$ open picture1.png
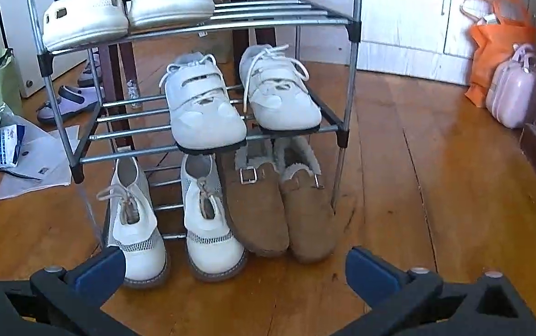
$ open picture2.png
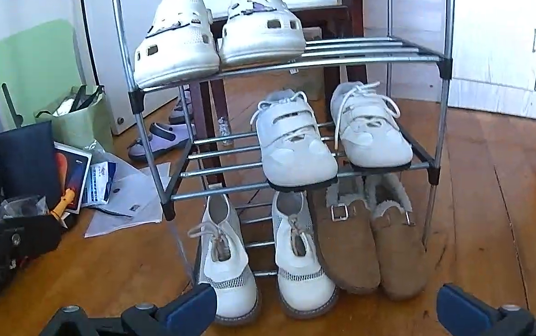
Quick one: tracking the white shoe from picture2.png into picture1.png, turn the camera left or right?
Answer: Left
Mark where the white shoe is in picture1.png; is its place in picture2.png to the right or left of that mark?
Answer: Right
